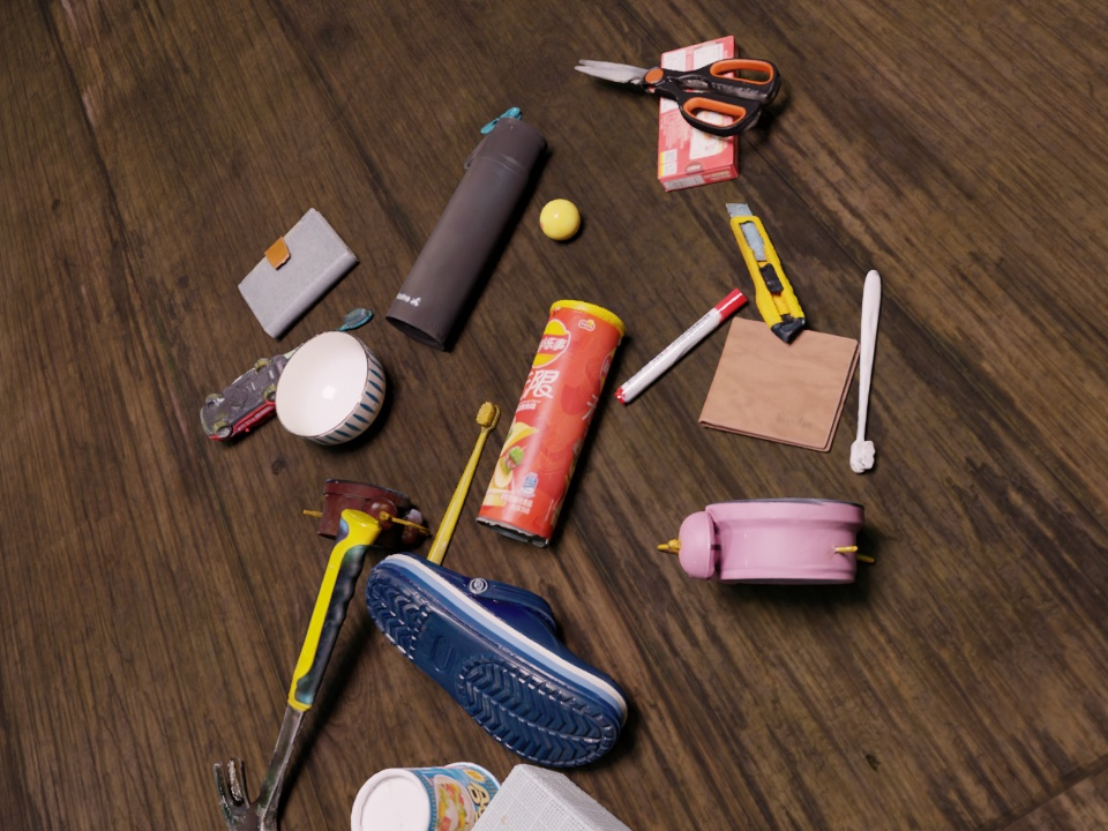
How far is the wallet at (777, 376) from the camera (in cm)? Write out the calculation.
Opposite edges: (716, 368), (846, 396)
Actual span across the line of sight ≈ 11.3 cm
Apparent span = √((846 − 716)² + (396 − 368)²) = 133 px
Focal length ≈ 1060 px
Distance = focal length × actual span ÷ apparent span = 1060 × 11.3 ÷ 133 = 90.1 cm
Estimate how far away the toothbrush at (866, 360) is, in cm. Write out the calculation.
Opposite edges: (870, 271), (861, 474)
Actual span across the line of sight ≈ 16.7 cm
Apparent span = √((870 − 861)² + (474 − 271)²) = 203 px
Distance = focal length × actual span ÷ apparent span = 1060 × 16.7 ÷ 203 = 87.2 cm
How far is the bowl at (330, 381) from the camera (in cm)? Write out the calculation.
Opposite edges: (330, 331), (330, 445)
Actual span across the line of sight ≈ 11.6 cm
Apparent span = 445 − 331 = 114 px
Distance = focal length × actual span ÷ apparent span = 1060 × 11.6 ÷ 114 = 107.9 cm
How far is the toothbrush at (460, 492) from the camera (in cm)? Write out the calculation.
Opposite edges: (493, 403), (431, 562)
Actual span across the line of sight ≈ 16.1 cm
Apparent span = √((493 − 431)² + (562 − 403)²) = 171 px
Distance = focal length × actual span ÷ apparent span = 1060 × 16.1 ÷ 171 = 99.8 cm
